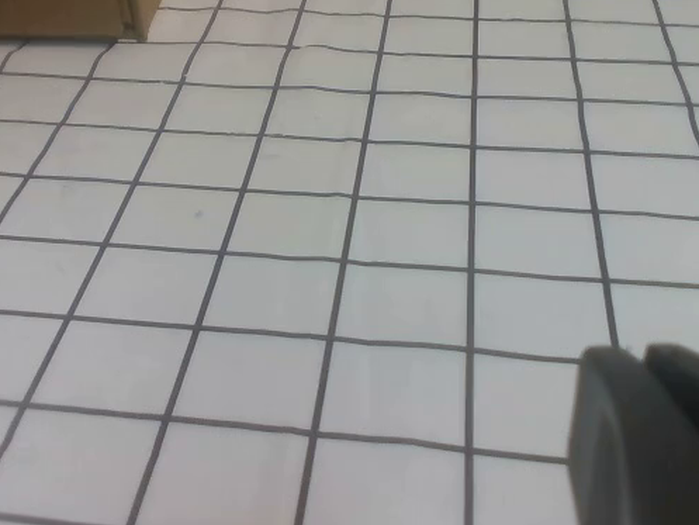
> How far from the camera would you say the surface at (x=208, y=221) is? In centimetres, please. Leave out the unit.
34.1
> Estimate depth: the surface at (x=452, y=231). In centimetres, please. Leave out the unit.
33.4
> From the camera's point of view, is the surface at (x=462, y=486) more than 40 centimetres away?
no
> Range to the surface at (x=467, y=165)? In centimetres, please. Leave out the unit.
36.4
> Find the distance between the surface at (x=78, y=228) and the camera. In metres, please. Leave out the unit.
0.338
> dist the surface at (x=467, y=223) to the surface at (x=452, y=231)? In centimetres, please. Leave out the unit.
0.8
